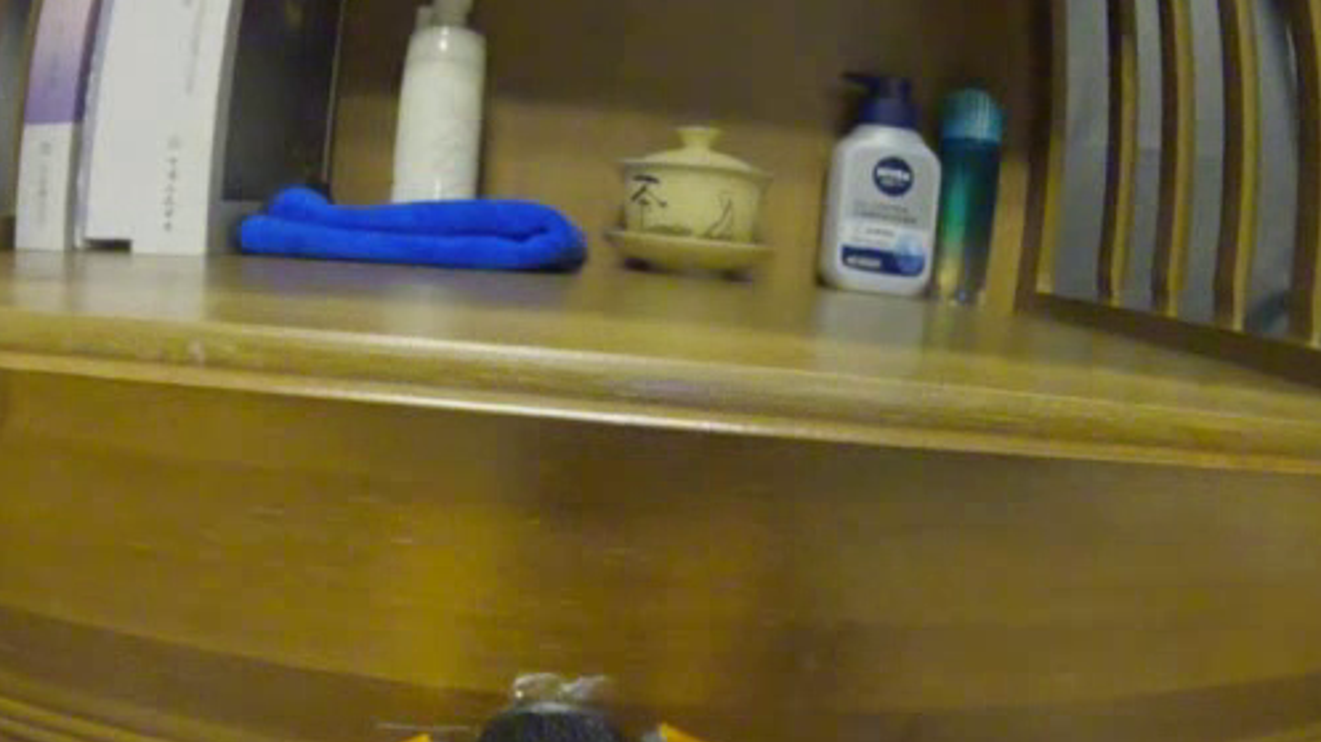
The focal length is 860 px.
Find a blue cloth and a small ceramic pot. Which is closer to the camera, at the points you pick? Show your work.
Blue cloth: at (487, 232), depth ≈ 33.4 cm
Small ceramic pot: at (687, 187), depth ≈ 38.6 cm
Comparison: 33.4 < 38.6
Answer: blue cloth
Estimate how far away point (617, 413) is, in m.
0.129
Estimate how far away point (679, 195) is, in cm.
38.7
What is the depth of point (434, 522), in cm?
13.2
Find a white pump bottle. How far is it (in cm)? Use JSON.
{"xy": [450, 59], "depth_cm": 40.7}
